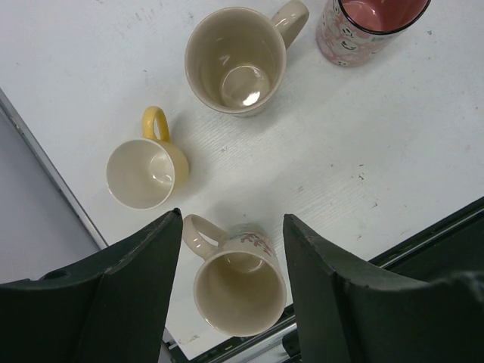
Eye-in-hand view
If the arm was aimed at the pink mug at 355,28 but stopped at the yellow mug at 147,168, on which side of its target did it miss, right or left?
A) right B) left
B)
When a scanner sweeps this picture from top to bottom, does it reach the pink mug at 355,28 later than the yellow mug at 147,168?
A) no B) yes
A)
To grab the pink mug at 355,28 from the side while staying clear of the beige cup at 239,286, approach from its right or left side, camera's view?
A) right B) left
A)
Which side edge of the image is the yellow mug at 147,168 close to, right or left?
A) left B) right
A)
